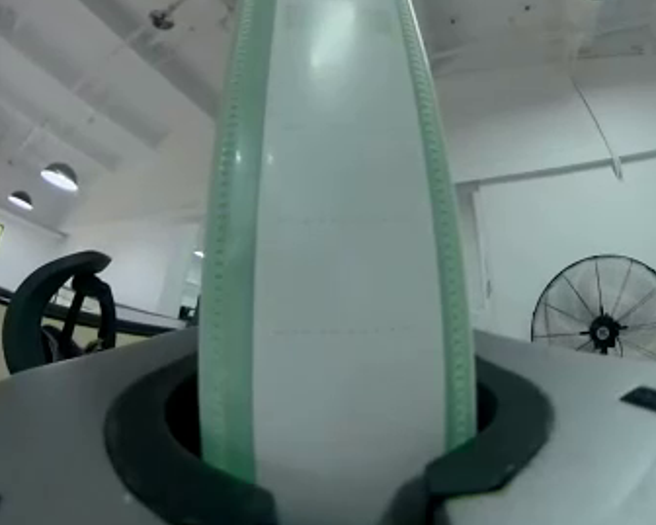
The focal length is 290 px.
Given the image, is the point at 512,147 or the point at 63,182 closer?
the point at 512,147

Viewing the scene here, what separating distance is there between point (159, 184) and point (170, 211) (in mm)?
679

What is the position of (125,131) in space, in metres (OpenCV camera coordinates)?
(-3.096, -1.788, 3.607)

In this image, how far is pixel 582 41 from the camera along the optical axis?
151.3cm

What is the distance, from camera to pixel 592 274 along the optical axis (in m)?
1.414

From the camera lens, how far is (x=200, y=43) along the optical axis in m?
2.384

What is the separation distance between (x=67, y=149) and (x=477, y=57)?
20.374 feet

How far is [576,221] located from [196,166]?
3.948 m

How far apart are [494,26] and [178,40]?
125.97 inches

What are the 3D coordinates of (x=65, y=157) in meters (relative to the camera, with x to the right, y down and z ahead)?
(-4.827, -1.571, 4.068)

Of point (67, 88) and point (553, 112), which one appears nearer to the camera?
point (553, 112)

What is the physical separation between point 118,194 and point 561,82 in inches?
239.68

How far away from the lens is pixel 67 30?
1.940 m

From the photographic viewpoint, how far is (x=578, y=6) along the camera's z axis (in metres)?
1.281

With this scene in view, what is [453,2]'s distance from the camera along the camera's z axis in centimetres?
161.4

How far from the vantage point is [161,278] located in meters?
3.465

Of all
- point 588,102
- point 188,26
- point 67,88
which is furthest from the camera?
point 67,88

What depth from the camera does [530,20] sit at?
161.3cm

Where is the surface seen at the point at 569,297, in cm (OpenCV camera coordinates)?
(135.8, 28.4, 147.0)

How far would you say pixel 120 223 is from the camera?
4.020 m

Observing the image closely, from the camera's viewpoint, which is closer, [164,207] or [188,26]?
[188,26]

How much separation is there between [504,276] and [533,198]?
1.909 feet

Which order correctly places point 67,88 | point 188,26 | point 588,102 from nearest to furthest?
point 588,102
point 188,26
point 67,88
